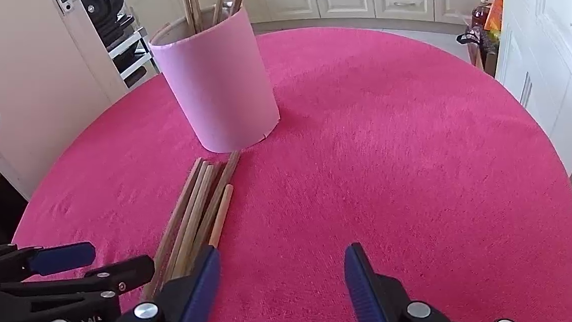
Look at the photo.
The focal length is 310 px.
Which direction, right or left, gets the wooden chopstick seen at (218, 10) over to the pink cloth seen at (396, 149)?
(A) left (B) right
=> B
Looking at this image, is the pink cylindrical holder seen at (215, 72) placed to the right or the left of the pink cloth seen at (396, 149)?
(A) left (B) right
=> A
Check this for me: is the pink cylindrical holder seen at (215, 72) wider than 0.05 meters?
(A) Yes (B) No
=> A
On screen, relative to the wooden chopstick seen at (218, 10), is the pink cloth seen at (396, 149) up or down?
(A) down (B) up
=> A
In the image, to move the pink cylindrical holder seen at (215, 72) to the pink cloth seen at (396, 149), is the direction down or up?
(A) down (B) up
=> A
